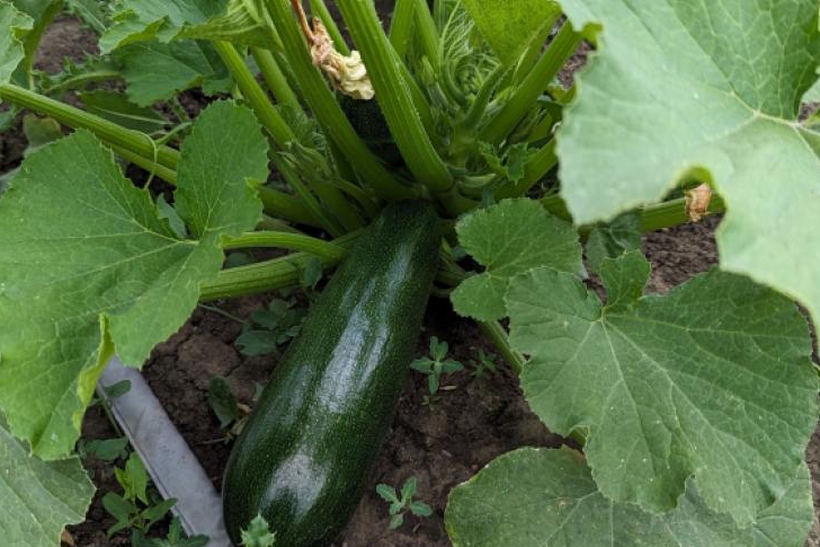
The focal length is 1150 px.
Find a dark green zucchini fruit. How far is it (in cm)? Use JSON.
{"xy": [372, 129], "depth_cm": 75.1}
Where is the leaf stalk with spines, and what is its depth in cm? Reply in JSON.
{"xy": [533, 85], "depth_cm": 69.9}
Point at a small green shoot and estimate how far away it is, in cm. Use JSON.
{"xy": [134, 500], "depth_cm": 71.0}
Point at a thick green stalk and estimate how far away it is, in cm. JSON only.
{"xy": [143, 150], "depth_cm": 73.1}
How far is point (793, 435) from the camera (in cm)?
59.5
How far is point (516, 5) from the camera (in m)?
0.61
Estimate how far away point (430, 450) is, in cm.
74.7
